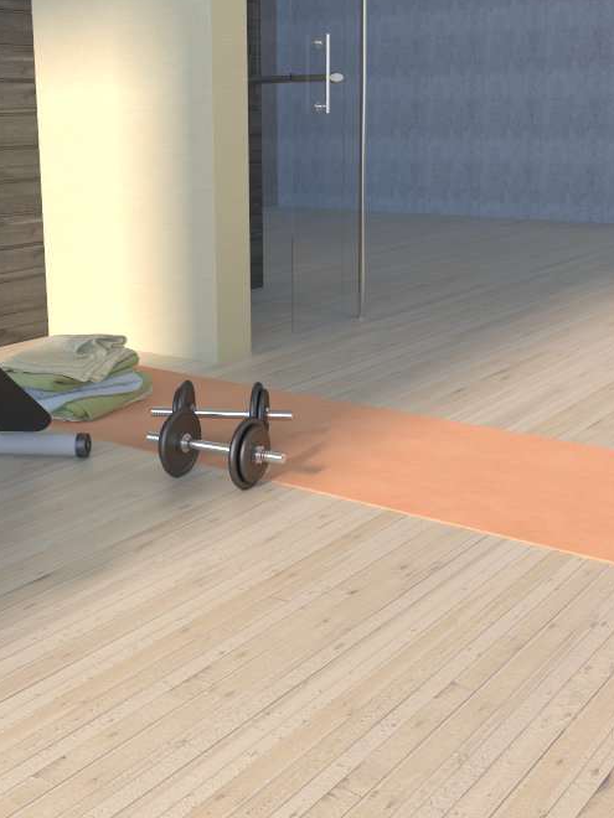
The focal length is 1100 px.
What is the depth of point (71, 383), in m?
3.36
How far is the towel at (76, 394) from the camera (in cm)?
340.3
